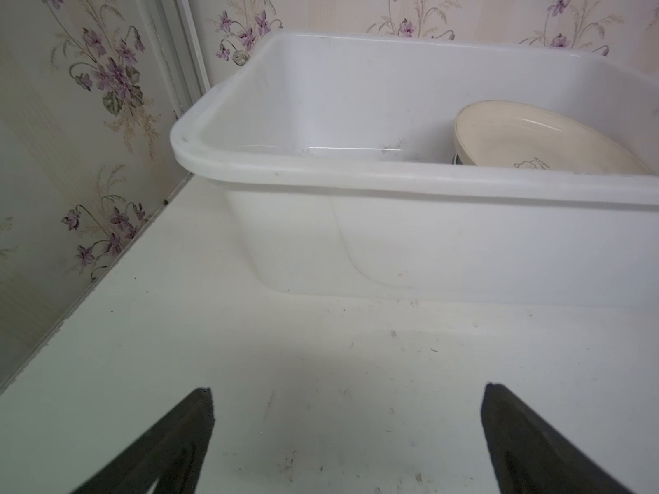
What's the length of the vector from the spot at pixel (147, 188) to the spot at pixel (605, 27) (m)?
Somewhere around 0.654 metres.
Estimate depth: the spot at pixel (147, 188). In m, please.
The camera is 0.406 metres from the spot at pixel (147, 188).
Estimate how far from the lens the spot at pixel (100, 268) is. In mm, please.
About 347 millimetres from the camera.
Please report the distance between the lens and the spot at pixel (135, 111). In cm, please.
Close to 37.2 centimetres.
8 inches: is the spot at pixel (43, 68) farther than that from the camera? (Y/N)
Y
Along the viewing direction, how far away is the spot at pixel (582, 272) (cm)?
Looks like 19.2 centimetres.
